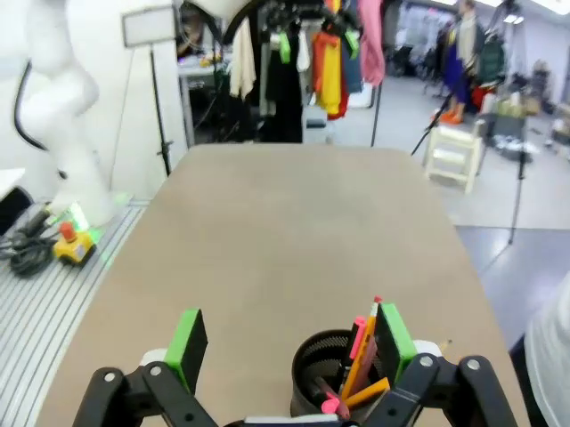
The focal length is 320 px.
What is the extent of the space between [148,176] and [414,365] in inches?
77.14

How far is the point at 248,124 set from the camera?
293.7 cm

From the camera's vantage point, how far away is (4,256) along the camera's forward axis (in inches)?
25.68

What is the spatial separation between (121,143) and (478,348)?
1.754m

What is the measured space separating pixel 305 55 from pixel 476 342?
1.635 meters

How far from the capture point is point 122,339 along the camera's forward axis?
1.223ft

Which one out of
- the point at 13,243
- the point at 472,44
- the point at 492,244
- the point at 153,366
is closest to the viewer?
the point at 153,366

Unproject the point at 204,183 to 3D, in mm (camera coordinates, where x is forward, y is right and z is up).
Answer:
(688, -175, 83)

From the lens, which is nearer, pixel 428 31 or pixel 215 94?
pixel 215 94

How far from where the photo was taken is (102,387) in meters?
0.083

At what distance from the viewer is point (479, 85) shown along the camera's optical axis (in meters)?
3.476

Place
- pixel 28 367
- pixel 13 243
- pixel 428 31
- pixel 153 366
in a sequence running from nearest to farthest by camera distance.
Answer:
pixel 153 366
pixel 28 367
pixel 13 243
pixel 428 31

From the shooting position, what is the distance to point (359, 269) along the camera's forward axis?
0.479 m

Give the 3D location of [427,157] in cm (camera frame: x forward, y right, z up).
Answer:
(254.7, 121.8, 55.4)

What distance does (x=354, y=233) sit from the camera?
549 mm

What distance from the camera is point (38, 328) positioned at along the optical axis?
1.668ft

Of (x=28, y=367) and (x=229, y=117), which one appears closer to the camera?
(x=28, y=367)

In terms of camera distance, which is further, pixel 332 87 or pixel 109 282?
pixel 332 87

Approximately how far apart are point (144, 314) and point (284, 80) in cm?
157.5

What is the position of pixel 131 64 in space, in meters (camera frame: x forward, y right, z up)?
(1.374, -0.774, 0.794)

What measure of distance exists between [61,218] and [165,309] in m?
0.527

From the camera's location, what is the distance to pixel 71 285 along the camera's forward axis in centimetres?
61.2

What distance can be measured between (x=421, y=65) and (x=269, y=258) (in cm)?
607.0
